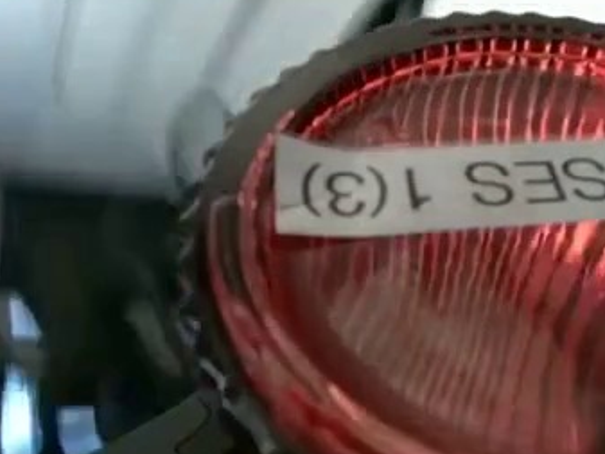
**Question:** Let me check the distance from the point at 406,110 to the point at 462,99. Report lengths in millimeters. Number only.
**Answer:** 9

**Question:** What is the depth value of the white label at 512,185, in millimeters? Number only.
**Answer:** 79

**Question:** For this image, determine the depth of the point at 595,83. Report lengths in millimeters. Number only.
**Answer:** 86

**Question:** Under 200 mm from the camera, the point at 478,144? Yes or no?
**Answer:** Yes.

**Question:** Who is nearer to the camera, the point at 406,110 or the point at 566,381?
**Answer:** point at 566,381

**Question:** Find the distance between the point at 322,253 and the camera. Report lengths in millimeters. Number only.
**Answer:** 77

**Question:** What's the straight distance from the point at 595,83 over to the white label at 512,185, in millimeters? Number only.
**Answer:** 25

